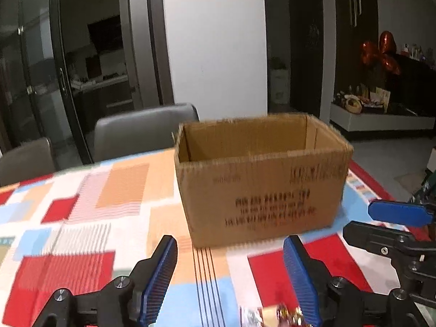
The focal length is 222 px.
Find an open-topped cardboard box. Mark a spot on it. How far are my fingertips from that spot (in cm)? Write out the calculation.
Where the fingertips would meet: at (229, 241), depth ~ 13.1 cm
Open-topped cardboard box: at (261, 182), depth ~ 26.7 cm
Forward = object depth - fingertip depth = 26.7 - 13.1 = 13.6 cm
Right of the fingertips ~ 3.9 cm
Down from the fingertips ~ -3.5 cm
Distance = sqrt(forward**2 + right**2 + down**2) = sqrt(13.6**2 + 3.9**2 + (-3.5)**2) = 14.6 cm
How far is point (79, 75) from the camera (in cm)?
277.7
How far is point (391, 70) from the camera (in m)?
1.704
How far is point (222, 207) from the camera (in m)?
0.282
